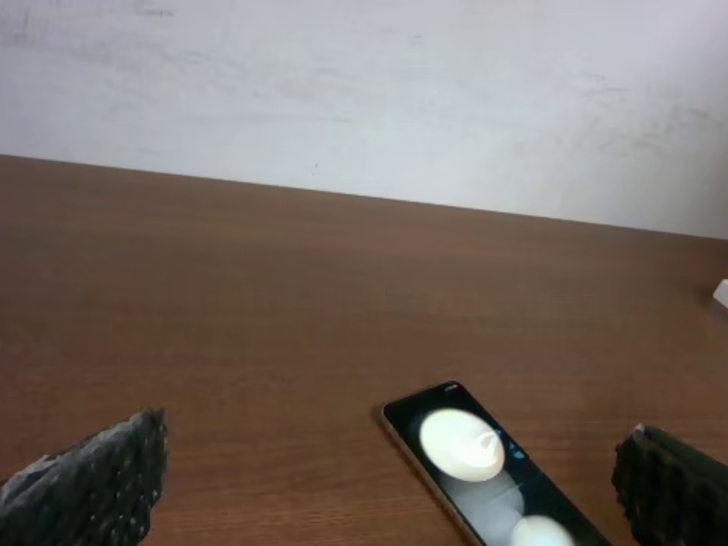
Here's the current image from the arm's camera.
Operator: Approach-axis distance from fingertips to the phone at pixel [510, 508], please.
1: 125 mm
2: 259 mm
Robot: 1
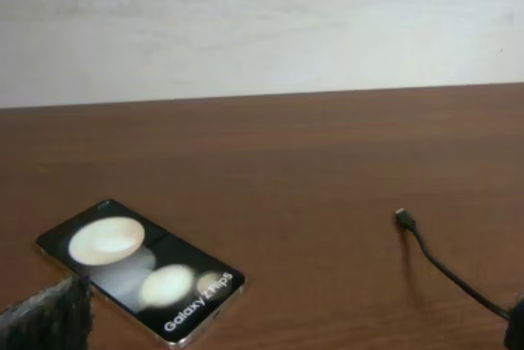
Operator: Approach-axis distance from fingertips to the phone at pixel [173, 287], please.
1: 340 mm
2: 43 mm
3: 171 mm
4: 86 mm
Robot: 3
